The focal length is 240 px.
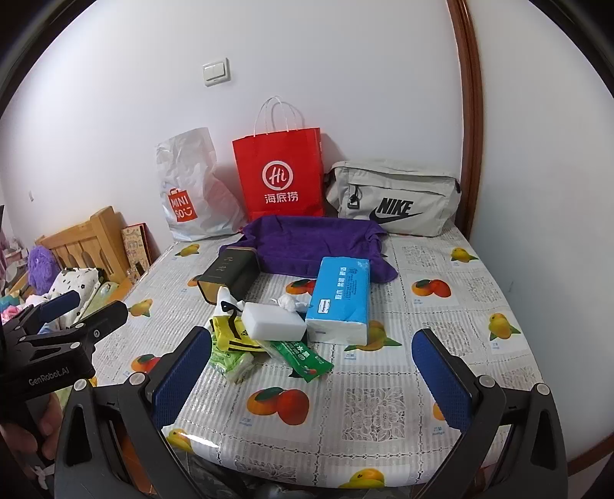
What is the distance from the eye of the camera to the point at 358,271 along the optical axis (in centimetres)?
39.4

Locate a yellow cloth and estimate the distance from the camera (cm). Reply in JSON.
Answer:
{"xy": [234, 336], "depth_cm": 30.6}

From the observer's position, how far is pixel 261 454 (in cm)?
20.8

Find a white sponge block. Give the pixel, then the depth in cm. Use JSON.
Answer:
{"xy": [273, 321], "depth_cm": 29.8}

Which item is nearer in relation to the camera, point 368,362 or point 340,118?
point 368,362

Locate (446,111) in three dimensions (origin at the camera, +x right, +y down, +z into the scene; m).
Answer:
(0.430, -0.480, 0.555)

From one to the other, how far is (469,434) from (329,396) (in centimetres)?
26.7

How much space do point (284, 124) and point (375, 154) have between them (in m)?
0.296

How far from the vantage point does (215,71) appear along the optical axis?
519 millimetres

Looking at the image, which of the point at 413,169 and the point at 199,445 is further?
the point at 413,169

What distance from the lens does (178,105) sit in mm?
585

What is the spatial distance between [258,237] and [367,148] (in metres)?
0.426

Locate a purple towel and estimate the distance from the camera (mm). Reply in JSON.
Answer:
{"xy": [307, 242], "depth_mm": 600}

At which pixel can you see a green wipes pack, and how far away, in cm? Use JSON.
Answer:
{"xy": [230, 363], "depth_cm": 29.4}

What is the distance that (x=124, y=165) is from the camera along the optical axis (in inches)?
27.49

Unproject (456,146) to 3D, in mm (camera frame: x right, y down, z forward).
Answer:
(483, -384, 615)

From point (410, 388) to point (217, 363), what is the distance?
0.270m

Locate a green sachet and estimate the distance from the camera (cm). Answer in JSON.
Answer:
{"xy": [303, 355], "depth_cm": 31.3}

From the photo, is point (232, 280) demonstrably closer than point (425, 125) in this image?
Yes

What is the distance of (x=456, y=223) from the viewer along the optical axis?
736 millimetres

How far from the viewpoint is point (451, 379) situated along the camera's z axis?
0.227 ft

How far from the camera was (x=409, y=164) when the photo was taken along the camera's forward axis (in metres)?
0.578

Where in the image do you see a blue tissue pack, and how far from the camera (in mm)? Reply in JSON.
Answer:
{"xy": [340, 299], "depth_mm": 344}
